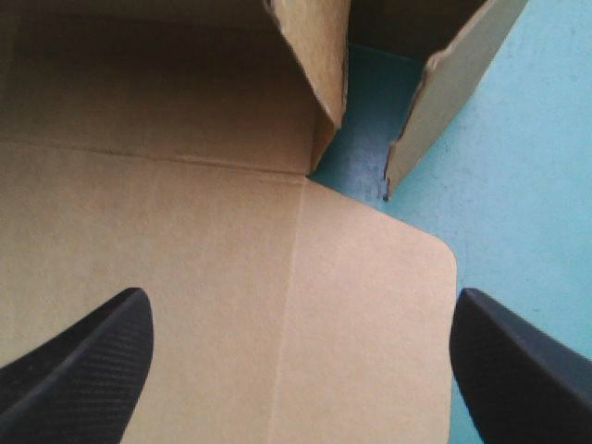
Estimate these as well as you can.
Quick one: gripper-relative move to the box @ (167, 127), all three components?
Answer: left: 9.0 centimeters / up: 0.9 centimeters / forward: 21.1 centimeters
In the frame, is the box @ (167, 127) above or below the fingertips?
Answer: above
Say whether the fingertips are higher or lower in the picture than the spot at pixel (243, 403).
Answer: higher
